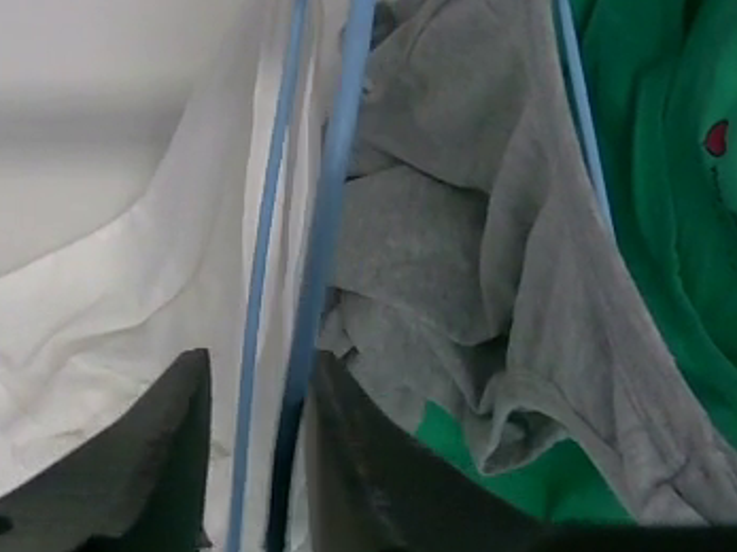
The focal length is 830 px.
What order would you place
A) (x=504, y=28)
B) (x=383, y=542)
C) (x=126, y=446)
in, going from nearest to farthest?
1. (x=383, y=542)
2. (x=126, y=446)
3. (x=504, y=28)

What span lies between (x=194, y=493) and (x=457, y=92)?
24.3 centimetres

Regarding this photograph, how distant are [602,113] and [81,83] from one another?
0.327 m

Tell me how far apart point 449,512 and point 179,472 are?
37 millimetres

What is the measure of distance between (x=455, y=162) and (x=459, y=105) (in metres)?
0.071

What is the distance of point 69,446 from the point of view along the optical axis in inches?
18.96

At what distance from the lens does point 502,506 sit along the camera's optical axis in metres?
0.083

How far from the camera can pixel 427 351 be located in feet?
1.428

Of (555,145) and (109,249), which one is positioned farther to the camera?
(109,249)

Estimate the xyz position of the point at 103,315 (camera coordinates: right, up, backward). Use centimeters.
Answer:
(-16.6, -2.5, -50.2)

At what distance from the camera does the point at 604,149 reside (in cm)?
40.3

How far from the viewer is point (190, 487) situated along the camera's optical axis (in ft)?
0.366

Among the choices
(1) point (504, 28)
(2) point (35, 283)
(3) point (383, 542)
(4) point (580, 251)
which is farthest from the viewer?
(2) point (35, 283)

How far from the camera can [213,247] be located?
20.46 inches

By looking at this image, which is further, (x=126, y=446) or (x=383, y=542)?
(x=126, y=446)

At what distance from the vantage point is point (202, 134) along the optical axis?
530mm

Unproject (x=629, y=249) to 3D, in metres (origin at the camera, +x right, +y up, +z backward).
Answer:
(0.113, 0.012, -0.381)

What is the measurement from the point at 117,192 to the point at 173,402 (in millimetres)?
434

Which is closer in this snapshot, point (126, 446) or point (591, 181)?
point (126, 446)

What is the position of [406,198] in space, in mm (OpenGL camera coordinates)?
(19, 42, -452)

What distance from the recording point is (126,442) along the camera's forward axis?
96 millimetres

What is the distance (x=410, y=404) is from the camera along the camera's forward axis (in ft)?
1.485
